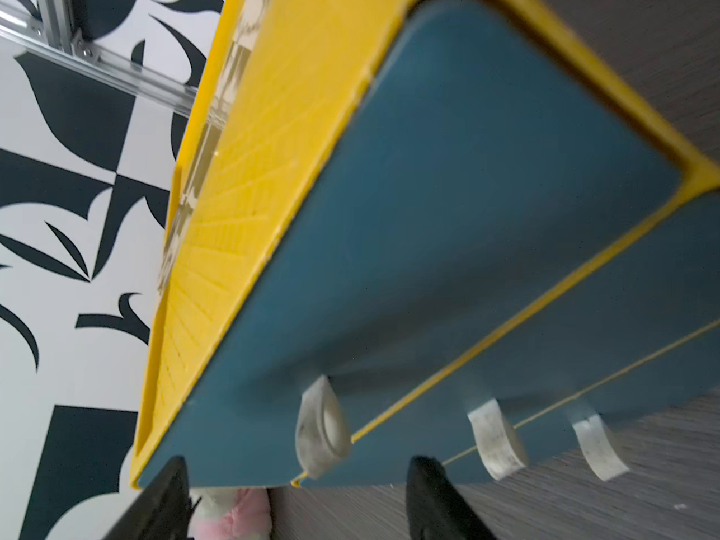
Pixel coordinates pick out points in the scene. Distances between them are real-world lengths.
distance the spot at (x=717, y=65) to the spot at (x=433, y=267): 24.2 cm.
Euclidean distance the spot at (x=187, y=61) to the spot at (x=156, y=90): 8.2 cm.
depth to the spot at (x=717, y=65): 22.2 cm.
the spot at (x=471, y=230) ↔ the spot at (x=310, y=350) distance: 4.8 cm.
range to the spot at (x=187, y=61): 52.2 cm.
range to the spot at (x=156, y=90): 55.9 cm.
